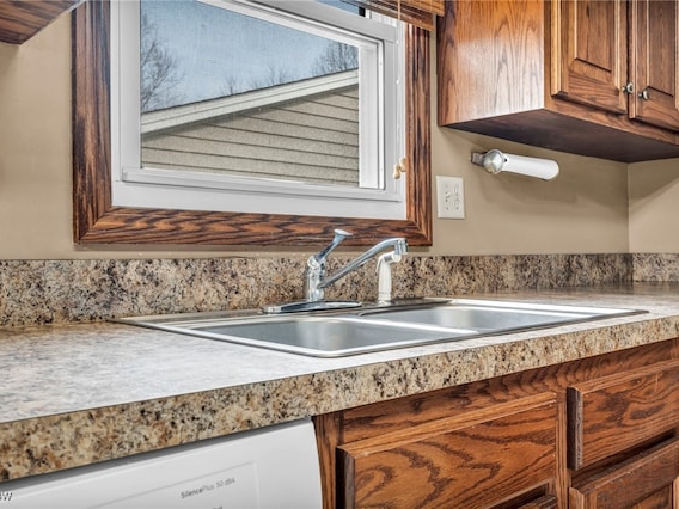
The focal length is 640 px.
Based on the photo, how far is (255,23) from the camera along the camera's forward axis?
4.87ft

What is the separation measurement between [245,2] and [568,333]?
100 centimetres

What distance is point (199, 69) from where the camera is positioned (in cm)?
139

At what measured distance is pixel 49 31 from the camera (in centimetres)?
109

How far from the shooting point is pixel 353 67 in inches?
66.2

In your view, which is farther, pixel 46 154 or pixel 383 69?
pixel 383 69

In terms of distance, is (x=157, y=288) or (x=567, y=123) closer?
(x=157, y=288)

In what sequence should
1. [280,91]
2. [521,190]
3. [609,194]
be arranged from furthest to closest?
[609,194] > [521,190] > [280,91]

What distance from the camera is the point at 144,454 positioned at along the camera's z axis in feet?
1.80

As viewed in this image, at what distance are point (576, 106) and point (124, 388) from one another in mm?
1384

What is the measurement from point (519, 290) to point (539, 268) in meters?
0.19

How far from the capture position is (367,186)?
166 centimetres

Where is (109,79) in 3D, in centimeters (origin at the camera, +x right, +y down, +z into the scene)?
(-41, -32, 115)

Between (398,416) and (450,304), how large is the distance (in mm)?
768

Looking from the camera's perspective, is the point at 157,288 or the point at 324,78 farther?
the point at 324,78

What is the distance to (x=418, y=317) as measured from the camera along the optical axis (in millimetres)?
1423

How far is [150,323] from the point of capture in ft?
3.51

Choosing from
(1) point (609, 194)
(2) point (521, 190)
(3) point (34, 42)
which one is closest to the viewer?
(3) point (34, 42)

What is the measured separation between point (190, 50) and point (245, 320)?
61cm

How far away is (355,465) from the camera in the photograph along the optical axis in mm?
701

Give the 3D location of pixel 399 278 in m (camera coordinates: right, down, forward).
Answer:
(0.15, 0.06, 1.59)

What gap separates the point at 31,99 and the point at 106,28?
20cm

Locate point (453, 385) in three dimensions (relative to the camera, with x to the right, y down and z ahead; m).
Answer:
(0.14, 0.16, 0.79)
